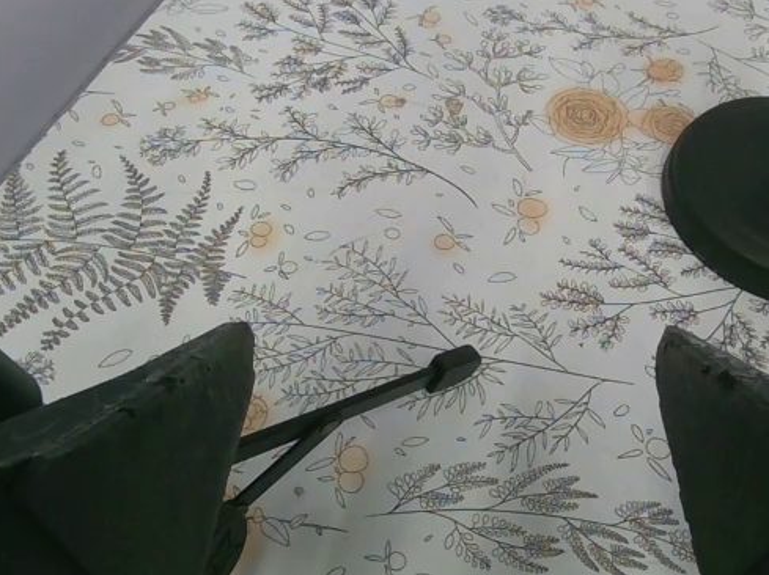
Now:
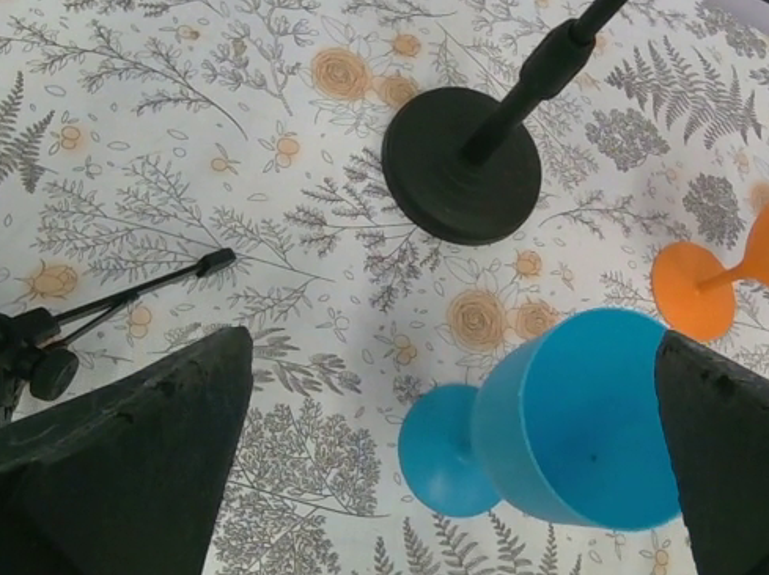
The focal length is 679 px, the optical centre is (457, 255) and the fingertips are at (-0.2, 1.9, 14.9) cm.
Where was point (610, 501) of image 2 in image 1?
out of view
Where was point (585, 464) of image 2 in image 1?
out of view
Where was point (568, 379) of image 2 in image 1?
out of view
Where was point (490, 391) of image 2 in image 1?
out of view
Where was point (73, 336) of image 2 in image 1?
[252, 490]
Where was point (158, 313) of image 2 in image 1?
[377, 453]
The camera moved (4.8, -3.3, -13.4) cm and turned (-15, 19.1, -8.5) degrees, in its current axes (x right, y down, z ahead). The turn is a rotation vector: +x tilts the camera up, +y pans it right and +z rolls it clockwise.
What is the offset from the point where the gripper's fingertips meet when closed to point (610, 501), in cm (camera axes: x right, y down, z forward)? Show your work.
Match in image 1: out of view, so can't triangulate
Depth ≈ 26.6 cm
Right of the camera = (x − centre x) × depth ÷ focal length = (610 − 457) × 26.6 ÷ 679 = 6.0 cm
Down from the camera = (y − centre y) × depth ÷ focal length = (501 − 255) × 26.6 ÷ 679 = 9.6 cm
Offset = (right, down, depth) − fingertips = (6.0, 9.6, 26.6) − (-0.2, 1.9, 14.9) = (6.2, 7.7, 11.7) cm
Would closing now pinch that exact spot? no
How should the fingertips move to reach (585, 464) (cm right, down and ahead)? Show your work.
Match in image 1: out of view, so can't triangulate
Depth ≈ 30.0 cm
Right of the camera = (x − centre x) × depth ÷ focal length = (585 − 457) × 30.0 ÷ 679 = 5.7 cm
Down from the camera = (y − centre y) × depth ÷ focal length = (464 − 255) × 30.0 ÷ 679 = 9.2 cm
Offset = (right, down, depth) − fingertips = (5.7, 9.2, 30.0) − (-0.2, 1.9, 14.9) = (5.9, 7.3, 15.1) cm
Would closing now pinch that exact spot? no
